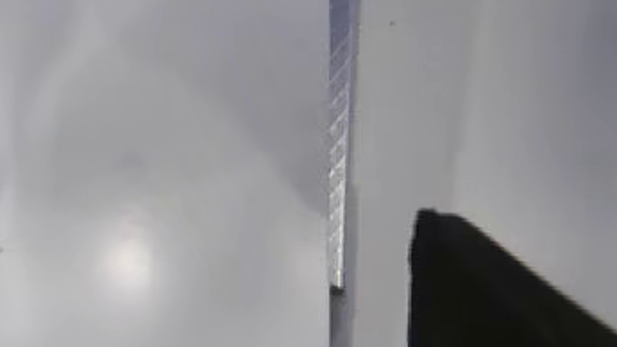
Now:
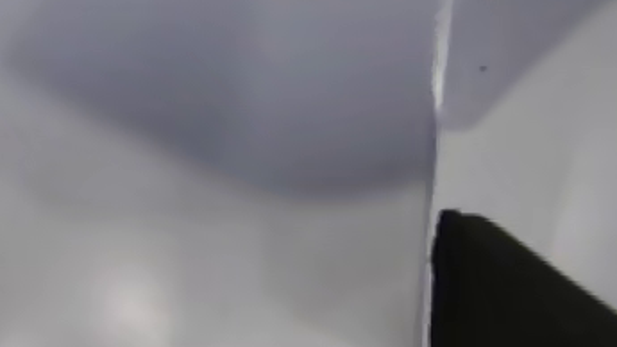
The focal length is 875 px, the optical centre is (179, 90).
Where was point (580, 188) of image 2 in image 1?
[470, 131]
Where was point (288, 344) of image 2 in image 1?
[231, 195]
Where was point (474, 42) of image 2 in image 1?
[382, 6]
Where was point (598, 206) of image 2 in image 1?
[486, 147]
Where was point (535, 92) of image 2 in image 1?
[430, 48]
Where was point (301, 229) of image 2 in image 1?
[240, 100]
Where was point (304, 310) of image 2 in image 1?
[243, 166]
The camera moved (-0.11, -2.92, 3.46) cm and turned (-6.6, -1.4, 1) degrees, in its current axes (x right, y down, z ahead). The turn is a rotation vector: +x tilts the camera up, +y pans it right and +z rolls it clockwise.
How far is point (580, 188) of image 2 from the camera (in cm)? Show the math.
Match in image 1: (470, 131)
Lens distortion: small
Without the rotation = (470, 131) rotated by (6.6, 1.4, -1) degrees = (494, 25)
Parallax in y = 25 - 188 = -163 px
Pixels from centre = 25 - 90 = -65 px
Depth = (focal length * move down - pixels from centre * move ahead) / parallax = (875 * (-2.92) - (-65) * 3.46) / (-163) = (-2555 - (-224.9)) / (-163) = -2330.1 / (-163) = 14.3 cm
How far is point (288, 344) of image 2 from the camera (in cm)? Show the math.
Match in image 1: (231, 195)
Lens distortion: small
Without the rotation = (231, 195) rotated by (6.6, 1.4, -1) degrees = (253, 93)
Parallax in y = 93 - 344 = -251 px
Pixels from centre = 93 - 90 = 3 px
Depth = (focal length * move down - pixels from centre * move ahead) / parallax = (875 * (-2.92) - 3 * 3.46) / (-251) = (-2555 - 10.38) / (-251) = -2565.38 / (-251) = 10.2 cm
